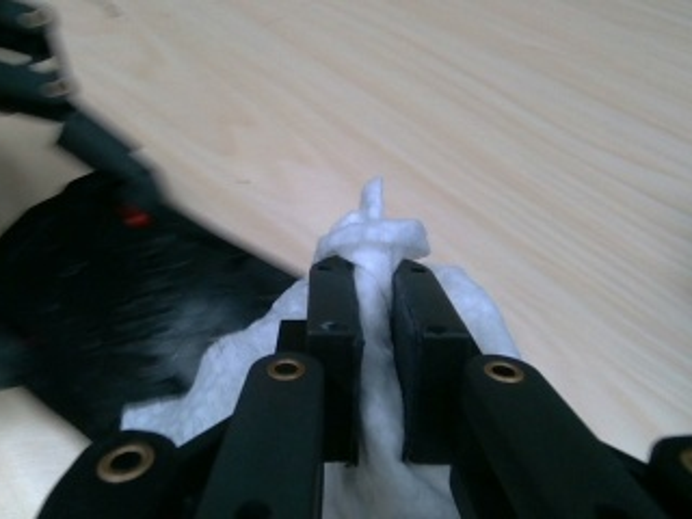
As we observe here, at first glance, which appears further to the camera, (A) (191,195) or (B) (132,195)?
(A) (191,195)

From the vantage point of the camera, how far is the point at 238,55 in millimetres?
260

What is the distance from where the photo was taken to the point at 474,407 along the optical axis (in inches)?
2.48

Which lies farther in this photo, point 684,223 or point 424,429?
point 684,223

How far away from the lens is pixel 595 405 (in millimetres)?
154

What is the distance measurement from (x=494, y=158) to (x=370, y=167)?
0.058 metres

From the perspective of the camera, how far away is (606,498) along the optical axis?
0.047m

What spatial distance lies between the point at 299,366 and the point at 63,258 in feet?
0.364

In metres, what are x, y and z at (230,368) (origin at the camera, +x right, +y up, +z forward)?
(-0.023, -0.022, 0.093)

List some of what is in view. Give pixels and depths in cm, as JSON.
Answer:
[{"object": "bunched white wipe", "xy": [370, 230], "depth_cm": 9.7}]

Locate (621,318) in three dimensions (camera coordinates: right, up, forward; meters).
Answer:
(0.099, -0.021, 0.174)

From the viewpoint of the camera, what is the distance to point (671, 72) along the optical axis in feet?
0.887

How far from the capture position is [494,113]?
240 mm

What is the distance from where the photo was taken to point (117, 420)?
109mm

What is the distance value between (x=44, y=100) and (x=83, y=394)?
0.090 m

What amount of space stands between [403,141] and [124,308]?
14.6 centimetres

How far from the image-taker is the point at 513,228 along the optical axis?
196 mm

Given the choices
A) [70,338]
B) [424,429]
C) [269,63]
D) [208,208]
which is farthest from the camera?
[269,63]
